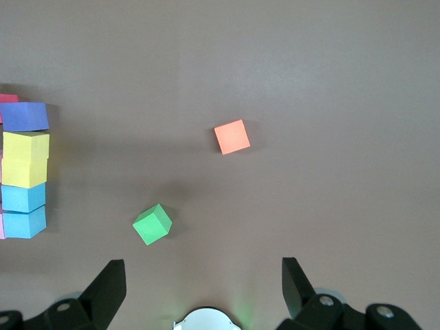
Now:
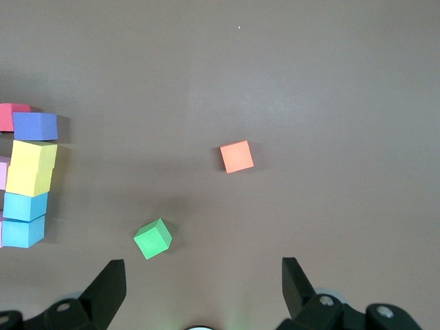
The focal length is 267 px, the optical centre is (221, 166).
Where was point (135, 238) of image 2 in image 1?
[134, 225]
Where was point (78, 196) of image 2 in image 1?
[75, 186]
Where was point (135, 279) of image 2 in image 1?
[139, 264]
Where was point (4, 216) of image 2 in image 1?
[3, 208]
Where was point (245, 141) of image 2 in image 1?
[240, 121]
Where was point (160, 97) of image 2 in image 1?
[149, 78]
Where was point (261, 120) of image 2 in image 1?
[257, 97]
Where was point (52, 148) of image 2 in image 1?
[44, 138]
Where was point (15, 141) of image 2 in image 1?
[5, 133]
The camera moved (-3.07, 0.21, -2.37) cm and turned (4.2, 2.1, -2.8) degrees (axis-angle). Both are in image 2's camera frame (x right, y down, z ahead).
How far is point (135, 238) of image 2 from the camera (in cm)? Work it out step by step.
Match in image 1: (134, 225)
Lens distortion: small
Corrected for the turn = (134, 225) rotated by (-4.2, -2.1, 2.8) degrees = (118, 242)
Disparity in x = 118 - 135 = -17 px
Pixels from centre = 118 - 221 = -103 px
Depth = (focal length * move right - pixels from centre * move ahead) / disparity = (267 * (-3.07) - (-103) * (-2.37)) / (-17) = (-819.69 - 244.11) / (-17) = -1063.8 / (-17) = 62.6 cm
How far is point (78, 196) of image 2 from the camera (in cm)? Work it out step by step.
Match in image 1: (75, 186)
Lens distortion: small
Corrected for the turn = (75, 186) rotated by (-4.2, -2.1, 2.8) degrees = (60, 199)
Disparity in x = 60 - 78 = -18 px
Pixels from centre = 60 - 221 = -161 px
Depth = (focal length * move right - pixels from centre * move ahead) / disparity = (267 * (-3.07) - (-161) * (-2.37)) / (-18) = (-819.69 - 381.57) / (-18) = -1201.26 / (-18) = 66.7 cm
